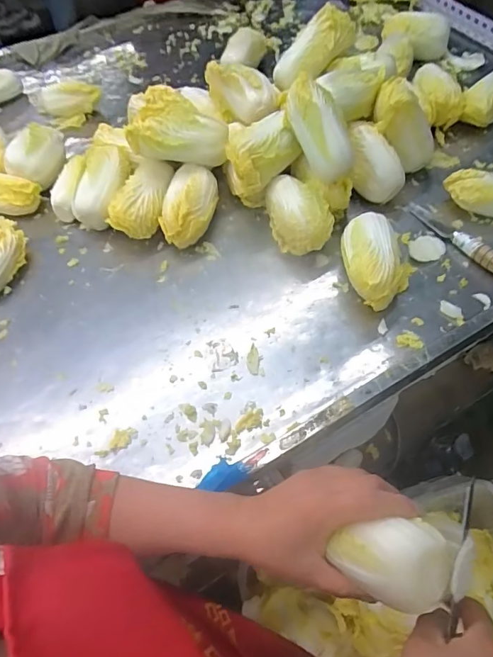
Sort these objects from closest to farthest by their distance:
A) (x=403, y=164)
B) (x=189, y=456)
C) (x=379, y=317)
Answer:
(x=189, y=456) → (x=379, y=317) → (x=403, y=164)

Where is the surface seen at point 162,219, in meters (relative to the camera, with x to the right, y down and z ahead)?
(-0.122, -0.156, 0.696)

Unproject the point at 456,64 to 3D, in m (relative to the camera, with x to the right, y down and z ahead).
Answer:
(0.438, -0.537, 0.962)

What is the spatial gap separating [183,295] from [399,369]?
32.3 centimetres

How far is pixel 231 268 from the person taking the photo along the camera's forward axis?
690 millimetres

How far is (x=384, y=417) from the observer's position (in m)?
0.982

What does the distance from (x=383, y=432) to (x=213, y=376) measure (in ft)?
2.348

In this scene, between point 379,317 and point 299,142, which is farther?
point 299,142

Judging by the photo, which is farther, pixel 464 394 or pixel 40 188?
pixel 464 394

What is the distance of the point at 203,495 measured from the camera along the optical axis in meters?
0.356

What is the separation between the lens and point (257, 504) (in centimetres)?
33.0

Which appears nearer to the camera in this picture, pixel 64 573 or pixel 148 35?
pixel 64 573

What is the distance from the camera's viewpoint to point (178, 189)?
2.286ft

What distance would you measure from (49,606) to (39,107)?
979 millimetres

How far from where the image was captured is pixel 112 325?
2.106ft

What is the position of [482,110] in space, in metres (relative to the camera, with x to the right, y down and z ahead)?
(0.416, -0.377, 0.800)

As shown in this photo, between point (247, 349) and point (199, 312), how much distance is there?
94 mm

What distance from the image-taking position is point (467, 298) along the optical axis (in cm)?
61.2

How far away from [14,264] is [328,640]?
84.6 cm

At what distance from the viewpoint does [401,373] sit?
0.524 m

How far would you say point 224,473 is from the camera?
1.518 feet

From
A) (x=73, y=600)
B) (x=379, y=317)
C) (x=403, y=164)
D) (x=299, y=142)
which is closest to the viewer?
(x=73, y=600)

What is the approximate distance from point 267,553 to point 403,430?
91.0 centimetres
